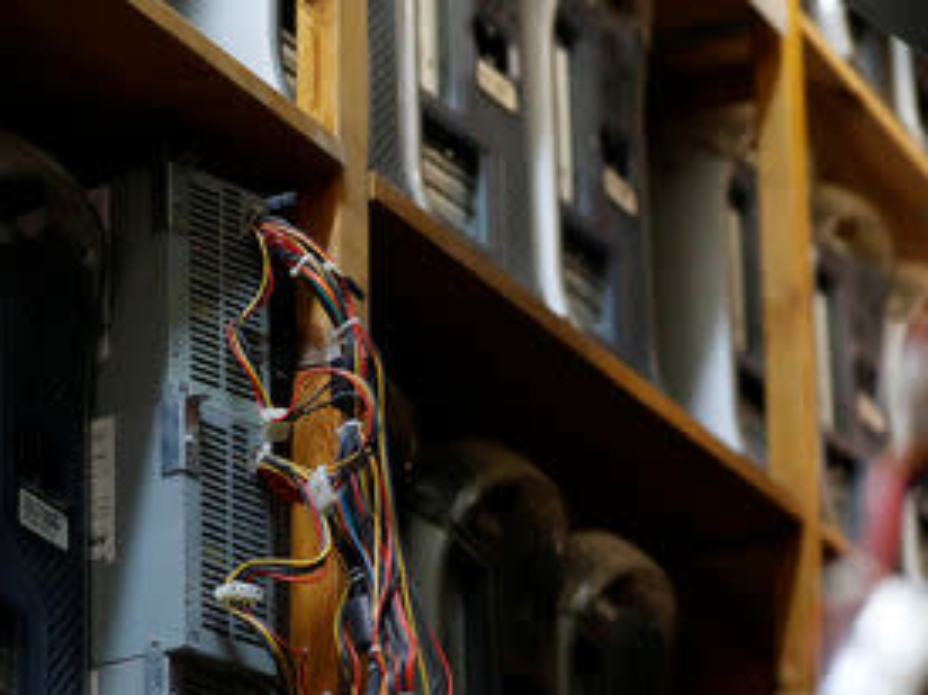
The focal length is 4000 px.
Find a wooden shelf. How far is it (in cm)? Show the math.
Location: (592, 440)
Opposite edges: (369, 190), (774, 622)
Size in pixels = √((774 − 369)² + (622 − 190)²) = 592 px
True size ≈ 46.3 cm
Distance from the camera = focal length × true size ÷ size in pixels = 4000 × 46.3 ÷ 592 = 312.8 cm
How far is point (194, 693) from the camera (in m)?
2.477
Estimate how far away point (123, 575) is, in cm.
250.0
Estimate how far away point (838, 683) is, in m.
1.750
